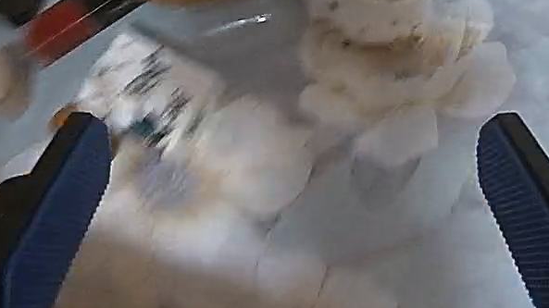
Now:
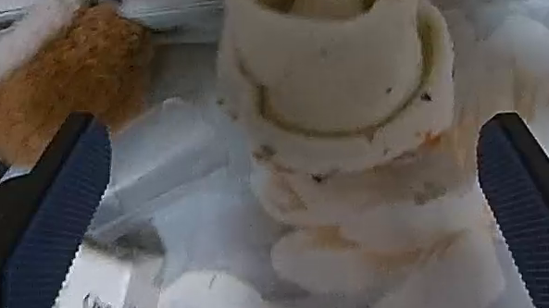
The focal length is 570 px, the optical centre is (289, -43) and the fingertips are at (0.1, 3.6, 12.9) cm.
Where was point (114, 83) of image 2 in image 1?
out of view
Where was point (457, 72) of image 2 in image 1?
[434, 11]
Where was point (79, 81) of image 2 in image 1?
out of view
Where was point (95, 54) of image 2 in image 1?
out of view
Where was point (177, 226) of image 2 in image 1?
[243, 65]
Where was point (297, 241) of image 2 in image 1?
[318, 89]
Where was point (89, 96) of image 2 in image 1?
out of view
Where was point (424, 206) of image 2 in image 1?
[399, 81]
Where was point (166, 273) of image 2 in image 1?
[227, 95]
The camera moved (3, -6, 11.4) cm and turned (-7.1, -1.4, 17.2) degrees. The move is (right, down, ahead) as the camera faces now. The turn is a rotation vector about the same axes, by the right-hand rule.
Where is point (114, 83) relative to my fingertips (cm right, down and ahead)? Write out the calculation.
In image 1: out of view, so can't triangulate
Depth by eye ≈ 16.8 cm
Right of the camera ≈ -5.4 cm
Down from the camera ≈ 3.9 cm
From the fingertips = (right, down, depth) − fingertips = (-5.4, 3.9, 16.8) − (0.1, 3.6, 12.9) = (-5.5, 0.3, 3.9) cm
Between the fingers? no
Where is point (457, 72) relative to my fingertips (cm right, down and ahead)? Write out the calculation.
In image 1: (434, 11)
Lens distortion: small
With the camera's turn undone = (434, 11) rotated by (7.1, 1.4, -17.2) degrees = (448, -106)
Parallax in y = -106 − 72 = -178 px
Pixels from centre = -106 − (-43) = -63 px
Depth = (focal length × move down − pixels from centre × move ahead) ÷ parallax = (570 × (-6) − (-63) × 11.4) ÷ (-178) = (-3420 − (-718.2)) ÷ (-178) = -2701.8 ÷ (-178) = 15.2 cm
Right of the camera ≈ 4.7 cm
Down from the camera ≈ 3.2 cm
From the fingertips = (right, down, depth) − fingertips = (4.7, 3.2, 15.2) − (0.1, 3.6, 12.9) = (4.6, -0.4, 2.3) cm
Between the fingers? no
